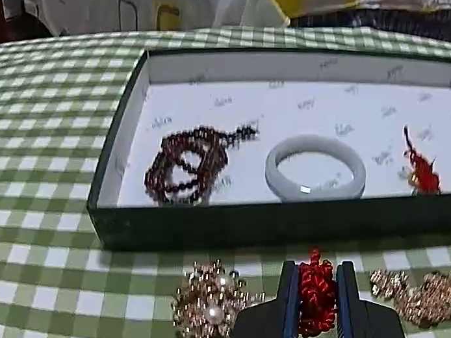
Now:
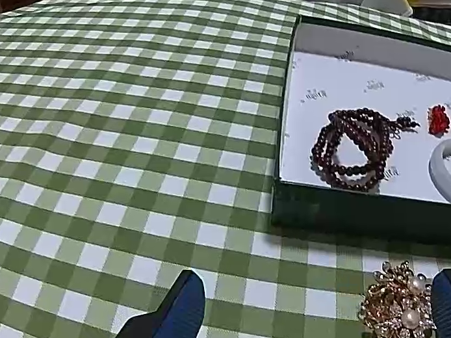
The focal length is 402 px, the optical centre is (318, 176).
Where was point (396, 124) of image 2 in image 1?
[234, 135]
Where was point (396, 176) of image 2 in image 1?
[229, 185]
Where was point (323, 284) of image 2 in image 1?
[144, 290]
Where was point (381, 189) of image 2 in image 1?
[210, 200]
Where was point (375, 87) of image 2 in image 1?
[223, 103]
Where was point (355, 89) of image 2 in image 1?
[201, 109]
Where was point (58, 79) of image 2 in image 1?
out of view
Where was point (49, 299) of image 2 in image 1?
out of view
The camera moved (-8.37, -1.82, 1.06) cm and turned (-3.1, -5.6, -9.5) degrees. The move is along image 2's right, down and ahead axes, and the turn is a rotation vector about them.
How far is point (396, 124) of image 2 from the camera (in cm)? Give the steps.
Match in image 1: (234, 135)
Lens distortion: small
Corrected for the turn = (234, 135) rotated by (3.1, 5.6, 9.5) degrees = (283, 104)
Disparity in x = 283 - 396 = -113 px
Pixels from centre = 283 - 318 = -35 px
Depth = (focal length · move right - pixels from centre · move ahead) / disparity = (402 · (-8.37) - (-35) · 1.06) / (-113) = (-3364.74 - (-37.1)) / (-113) = -3327.64 / (-113) = 29.4 cm
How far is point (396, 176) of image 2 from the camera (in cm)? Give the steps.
Match in image 1: (229, 185)
Lens distortion: small
Corrected for the turn = (229, 185) rotated by (3.1, 5.6, 9.5) degrees = (271, 152)
Disparity in x = 271 - 396 = -125 px
Pixels from centre = 271 - 318 = -47 px
Depth = (focal length · move right - pixels from centre · move ahead) / disparity = (402 · (-8.37) - (-47) · 1.06) / (-125) = (-3364.74 - (-49.82)) / (-125) = -3314.92 / (-125) = 26.5 cm
